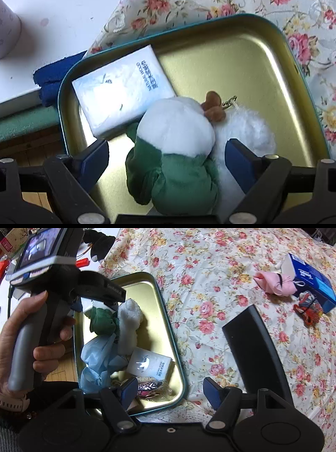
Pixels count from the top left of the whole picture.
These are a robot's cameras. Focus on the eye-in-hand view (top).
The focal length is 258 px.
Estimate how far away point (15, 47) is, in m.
0.246
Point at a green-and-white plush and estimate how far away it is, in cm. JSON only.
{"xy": [176, 145], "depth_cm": 15.6}
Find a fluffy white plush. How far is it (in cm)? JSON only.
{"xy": [249, 135], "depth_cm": 16.7}
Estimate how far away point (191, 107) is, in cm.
17.1
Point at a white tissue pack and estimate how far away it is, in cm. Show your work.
Position in the image: (121, 90)
Edge pixels: (83, 112), (164, 72)
Size in pixels = √((164 - 83)² + (112 - 72)²) = 90 px
True size ≈ 7.1 cm
Distance from the camera = focal length × true size / size in pixels = 258 × 7.1 / 90 = 20.4 cm
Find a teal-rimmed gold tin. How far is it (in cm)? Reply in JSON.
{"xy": [276, 52], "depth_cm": 22.3}
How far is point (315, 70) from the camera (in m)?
0.195
